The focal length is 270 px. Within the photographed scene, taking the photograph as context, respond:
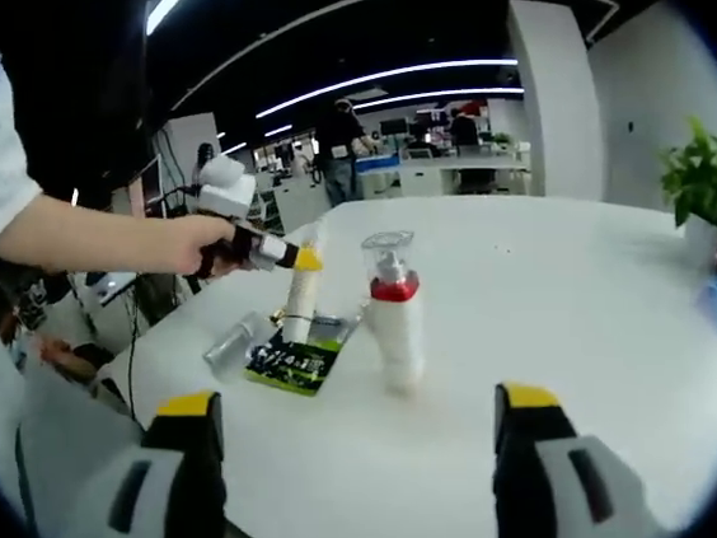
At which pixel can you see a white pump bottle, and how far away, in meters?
(396,316), 0.220 meters

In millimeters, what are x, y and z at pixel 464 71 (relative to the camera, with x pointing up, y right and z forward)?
(4206, 2257, 4196)

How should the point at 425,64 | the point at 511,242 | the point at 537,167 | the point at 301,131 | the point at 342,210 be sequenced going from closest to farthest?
1. the point at 511,242
2. the point at 342,210
3. the point at 537,167
4. the point at 425,64
5. the point at 301,131

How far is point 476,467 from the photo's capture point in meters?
0.164

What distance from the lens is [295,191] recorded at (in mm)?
2870

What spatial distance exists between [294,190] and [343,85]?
292.0 cm

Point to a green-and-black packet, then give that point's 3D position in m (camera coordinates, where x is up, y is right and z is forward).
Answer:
[296,363], at (-0.123, -0.081, 0.328)

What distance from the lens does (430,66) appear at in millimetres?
3514

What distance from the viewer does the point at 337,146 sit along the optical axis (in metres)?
2.256

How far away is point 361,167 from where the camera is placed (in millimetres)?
2713

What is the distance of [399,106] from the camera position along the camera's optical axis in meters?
5.034

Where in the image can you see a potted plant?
(703, 178)

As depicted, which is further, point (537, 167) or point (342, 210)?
point (537, 167)

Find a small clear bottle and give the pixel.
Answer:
[229,342]

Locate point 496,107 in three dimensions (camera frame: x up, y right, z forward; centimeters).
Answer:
(356.1, 302.6, 449.9)

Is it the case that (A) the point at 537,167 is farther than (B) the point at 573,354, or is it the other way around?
(A) the point at 537,167

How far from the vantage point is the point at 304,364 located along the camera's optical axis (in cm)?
32.4

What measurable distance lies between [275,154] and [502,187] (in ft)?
13.832

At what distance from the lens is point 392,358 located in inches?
9.60

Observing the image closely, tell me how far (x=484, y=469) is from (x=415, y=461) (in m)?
0.064

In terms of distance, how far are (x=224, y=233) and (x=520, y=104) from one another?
6.442 metres
